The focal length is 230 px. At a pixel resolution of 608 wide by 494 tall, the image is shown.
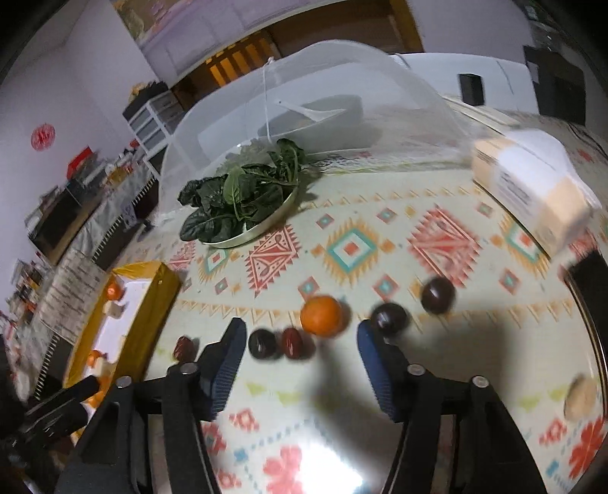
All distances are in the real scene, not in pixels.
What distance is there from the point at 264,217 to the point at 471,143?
271mm

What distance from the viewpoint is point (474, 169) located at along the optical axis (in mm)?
193

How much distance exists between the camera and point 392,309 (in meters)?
0.148

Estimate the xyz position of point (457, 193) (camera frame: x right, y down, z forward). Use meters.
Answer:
(0.177, -0.078, 0.212)

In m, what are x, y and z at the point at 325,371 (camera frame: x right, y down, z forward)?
(0.019, 0.081, 0.161)

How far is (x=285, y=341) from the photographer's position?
17.0 centimetres

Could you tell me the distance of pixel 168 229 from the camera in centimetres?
46.1

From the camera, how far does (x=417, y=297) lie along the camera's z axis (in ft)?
0.548

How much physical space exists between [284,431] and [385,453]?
75 mm

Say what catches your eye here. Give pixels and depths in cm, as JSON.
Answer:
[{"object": "orange", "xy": [322, 316], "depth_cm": 15.8}, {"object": "dates", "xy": [291, 344], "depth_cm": 16.7}]

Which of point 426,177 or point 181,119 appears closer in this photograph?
point 426,177

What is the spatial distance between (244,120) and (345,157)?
252 millimetres

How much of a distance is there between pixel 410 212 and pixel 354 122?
0.156 metres

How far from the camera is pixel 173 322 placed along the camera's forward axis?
26.3 cm

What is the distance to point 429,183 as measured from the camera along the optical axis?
0.238 meters

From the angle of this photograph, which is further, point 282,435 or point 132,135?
point 132,135

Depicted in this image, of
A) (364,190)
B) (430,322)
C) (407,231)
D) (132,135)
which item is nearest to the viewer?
(430,322)

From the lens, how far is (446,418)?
0.103 meters
